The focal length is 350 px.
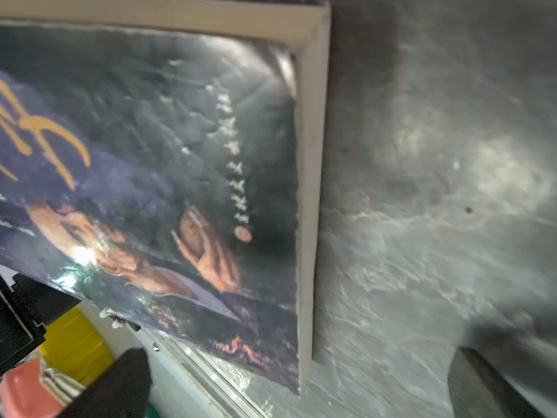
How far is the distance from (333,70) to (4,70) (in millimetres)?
78

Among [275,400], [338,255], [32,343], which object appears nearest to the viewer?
[338,255]

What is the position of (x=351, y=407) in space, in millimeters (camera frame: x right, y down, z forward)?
(33, 80, 164)

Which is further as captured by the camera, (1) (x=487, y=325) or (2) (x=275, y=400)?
(2) (x=275, y=400)

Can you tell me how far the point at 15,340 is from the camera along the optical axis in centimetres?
36.1

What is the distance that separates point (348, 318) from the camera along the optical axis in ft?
0.42

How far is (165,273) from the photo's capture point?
13.0 cm

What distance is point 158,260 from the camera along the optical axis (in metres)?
0.12

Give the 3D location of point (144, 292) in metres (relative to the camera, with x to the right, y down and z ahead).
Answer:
(-0.053, 0.030, 0.150)

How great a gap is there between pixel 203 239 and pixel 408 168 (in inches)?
2.34

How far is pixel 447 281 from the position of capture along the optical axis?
0.291ft

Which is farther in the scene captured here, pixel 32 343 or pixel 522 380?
pixel 32 343

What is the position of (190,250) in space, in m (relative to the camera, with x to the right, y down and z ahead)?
(-0.026, 0.011, 0.111)

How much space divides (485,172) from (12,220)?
6.72 inches

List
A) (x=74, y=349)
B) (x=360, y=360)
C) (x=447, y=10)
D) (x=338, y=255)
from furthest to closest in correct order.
(x=74, y=349) → (x=360, y=360) → (x=338, y=255) → (x=447, y=10)

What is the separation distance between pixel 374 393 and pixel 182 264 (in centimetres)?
8.8

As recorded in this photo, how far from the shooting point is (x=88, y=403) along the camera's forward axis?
79 millimetres

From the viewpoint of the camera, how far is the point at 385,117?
7.5cm

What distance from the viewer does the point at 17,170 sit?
4.67 inches

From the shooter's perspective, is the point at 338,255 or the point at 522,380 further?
the point at 338,255

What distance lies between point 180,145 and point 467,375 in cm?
8.5

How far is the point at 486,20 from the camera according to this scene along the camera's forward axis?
5.3 centimetres

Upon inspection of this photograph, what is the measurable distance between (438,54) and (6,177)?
0.456 ft
